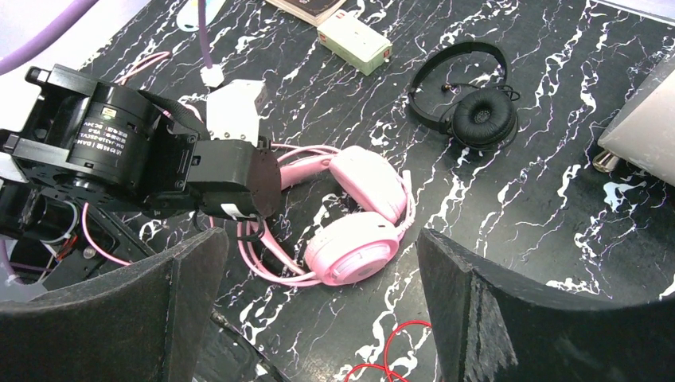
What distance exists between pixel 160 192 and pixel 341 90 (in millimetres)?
352

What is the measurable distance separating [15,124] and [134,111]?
0.209ft

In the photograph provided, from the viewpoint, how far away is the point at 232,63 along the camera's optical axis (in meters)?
0.597

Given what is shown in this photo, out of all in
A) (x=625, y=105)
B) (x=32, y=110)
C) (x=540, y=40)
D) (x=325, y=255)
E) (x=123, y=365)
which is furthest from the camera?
(x=540, y=40)

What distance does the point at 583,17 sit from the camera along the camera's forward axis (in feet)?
1.715

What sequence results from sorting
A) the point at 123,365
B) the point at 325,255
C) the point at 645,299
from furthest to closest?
the point at 645,299
the point at 325,255
the point at 123,365

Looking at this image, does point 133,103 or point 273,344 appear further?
point 273,344

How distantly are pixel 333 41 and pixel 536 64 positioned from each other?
30.7cm

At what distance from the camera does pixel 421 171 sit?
472 millimetres

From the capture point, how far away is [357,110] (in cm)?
52.3

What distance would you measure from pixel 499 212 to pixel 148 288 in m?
0.430

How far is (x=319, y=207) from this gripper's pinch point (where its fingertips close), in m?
0.327

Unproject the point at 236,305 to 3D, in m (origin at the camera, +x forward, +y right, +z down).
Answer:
(0.444, -0.132, 0.143)

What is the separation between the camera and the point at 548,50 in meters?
0.511

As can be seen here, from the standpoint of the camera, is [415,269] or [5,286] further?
[5,286]

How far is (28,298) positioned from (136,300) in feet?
1.933

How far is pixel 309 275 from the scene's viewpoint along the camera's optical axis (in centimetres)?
40.4

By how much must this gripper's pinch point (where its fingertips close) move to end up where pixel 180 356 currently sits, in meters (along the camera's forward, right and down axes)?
(-0.043, -0.041, 0.033)

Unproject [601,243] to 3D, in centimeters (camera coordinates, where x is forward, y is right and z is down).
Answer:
(40.5, 31.2, 5.8)

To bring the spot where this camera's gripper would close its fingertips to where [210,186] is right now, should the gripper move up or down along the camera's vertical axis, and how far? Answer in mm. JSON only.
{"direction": "up", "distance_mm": 24}

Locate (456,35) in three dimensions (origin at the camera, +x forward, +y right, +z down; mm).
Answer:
(547, 189, -254)

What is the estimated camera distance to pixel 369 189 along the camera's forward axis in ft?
1.267

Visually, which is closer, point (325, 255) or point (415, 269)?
point (325, 255)

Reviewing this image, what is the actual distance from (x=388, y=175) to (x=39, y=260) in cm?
53.6

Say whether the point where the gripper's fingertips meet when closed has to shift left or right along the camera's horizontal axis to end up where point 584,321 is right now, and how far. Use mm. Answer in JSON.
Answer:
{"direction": "right", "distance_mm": 45}

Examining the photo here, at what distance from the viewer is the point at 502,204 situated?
1.440 ft

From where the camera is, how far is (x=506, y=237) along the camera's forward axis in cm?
42.4
